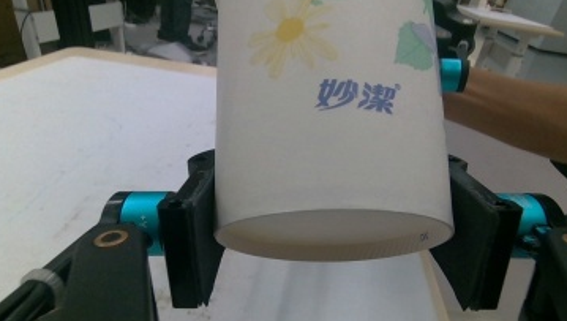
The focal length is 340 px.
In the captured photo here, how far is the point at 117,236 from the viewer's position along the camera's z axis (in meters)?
0.068

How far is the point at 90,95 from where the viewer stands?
1.463 ft

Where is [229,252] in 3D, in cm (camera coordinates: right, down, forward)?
(-3.8, 6.5, 24.3)

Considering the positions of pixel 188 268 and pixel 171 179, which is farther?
pixel 171 179

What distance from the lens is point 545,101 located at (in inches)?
12.02

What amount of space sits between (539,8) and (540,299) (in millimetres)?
5448

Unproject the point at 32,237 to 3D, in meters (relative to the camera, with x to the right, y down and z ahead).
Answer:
(-0.169, 0.052, 0.232)

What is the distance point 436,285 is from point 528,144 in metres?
0.185

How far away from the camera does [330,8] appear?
0.216 ft

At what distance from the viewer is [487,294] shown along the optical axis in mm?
74

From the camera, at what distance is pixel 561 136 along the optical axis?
0.309m

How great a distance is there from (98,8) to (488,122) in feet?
8.036

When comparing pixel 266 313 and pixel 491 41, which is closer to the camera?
pixel 266 313

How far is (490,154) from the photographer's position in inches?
79.76

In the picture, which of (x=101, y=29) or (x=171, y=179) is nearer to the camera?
(x=171, y=179)

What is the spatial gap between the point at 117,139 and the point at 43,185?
9.1cm

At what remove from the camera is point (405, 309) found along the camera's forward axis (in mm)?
219

